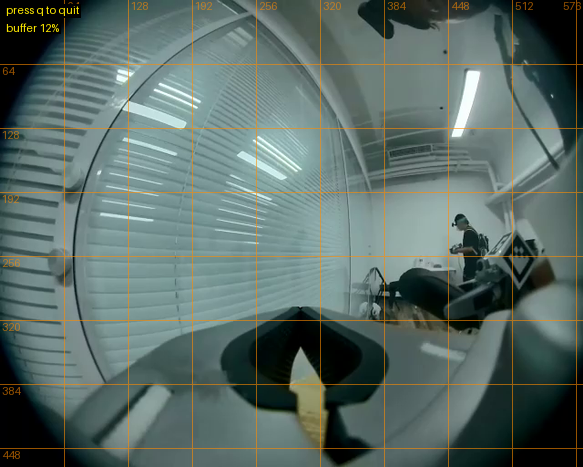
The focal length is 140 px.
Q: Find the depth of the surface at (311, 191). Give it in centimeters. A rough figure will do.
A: 57 cm
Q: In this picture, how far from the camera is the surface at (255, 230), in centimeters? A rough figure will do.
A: 32 cm
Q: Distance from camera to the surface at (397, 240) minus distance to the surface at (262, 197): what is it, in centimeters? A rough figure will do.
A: 237 cm
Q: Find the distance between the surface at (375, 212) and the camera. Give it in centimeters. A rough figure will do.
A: 300 cm
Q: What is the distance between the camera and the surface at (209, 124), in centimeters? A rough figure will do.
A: 21 cm
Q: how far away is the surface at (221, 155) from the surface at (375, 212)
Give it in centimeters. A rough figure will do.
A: 346 cm
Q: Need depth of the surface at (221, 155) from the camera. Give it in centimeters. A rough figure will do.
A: 24 cm
